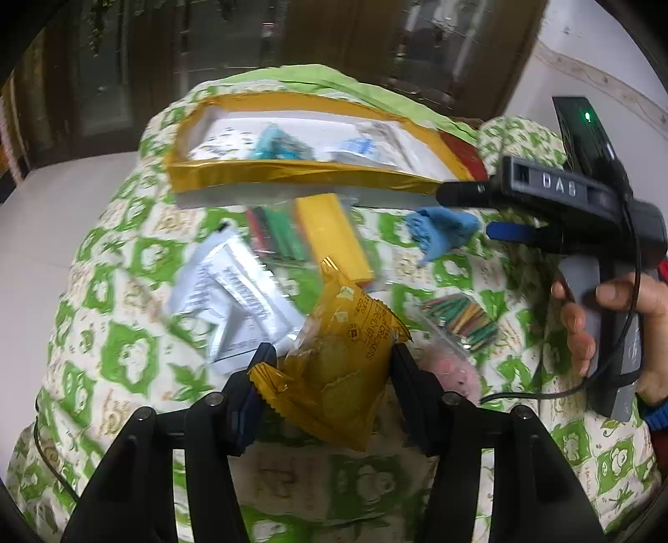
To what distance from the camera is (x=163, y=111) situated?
0.898 ft

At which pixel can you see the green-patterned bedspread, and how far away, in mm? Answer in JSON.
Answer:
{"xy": [125, 334], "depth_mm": 114}

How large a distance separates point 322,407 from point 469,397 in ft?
0.312

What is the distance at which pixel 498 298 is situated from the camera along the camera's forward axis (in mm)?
205

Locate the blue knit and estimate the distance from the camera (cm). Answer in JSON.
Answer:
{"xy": [443, 230], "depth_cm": 19.8}

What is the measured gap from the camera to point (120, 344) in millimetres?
110

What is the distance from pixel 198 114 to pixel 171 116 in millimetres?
118

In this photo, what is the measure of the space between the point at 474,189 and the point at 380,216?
97 mm

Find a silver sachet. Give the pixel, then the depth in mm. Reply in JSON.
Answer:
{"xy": [234, 293], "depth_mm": 141}

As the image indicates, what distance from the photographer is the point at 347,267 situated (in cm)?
15.6

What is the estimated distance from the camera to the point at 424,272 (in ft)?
0.663

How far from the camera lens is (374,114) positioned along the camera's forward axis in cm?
31.4

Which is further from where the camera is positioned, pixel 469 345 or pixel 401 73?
pixel 401 73

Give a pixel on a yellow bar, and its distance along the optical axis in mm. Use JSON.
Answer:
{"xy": [334, 238], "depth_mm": 167}

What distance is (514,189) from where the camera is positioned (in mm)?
101

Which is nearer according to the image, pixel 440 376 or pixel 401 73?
pixel 440 376

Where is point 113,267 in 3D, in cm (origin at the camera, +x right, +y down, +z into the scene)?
(-15.3, -0.9, 13.0)

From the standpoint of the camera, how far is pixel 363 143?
0.751ft

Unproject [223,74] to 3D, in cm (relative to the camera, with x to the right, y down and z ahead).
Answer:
(-47.4, -88.6, 75.8)

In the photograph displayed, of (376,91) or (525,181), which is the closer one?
(525,181)

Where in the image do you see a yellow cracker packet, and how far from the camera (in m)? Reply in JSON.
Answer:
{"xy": [338, 355], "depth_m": 0.096}

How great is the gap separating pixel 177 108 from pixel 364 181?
0.328 meters
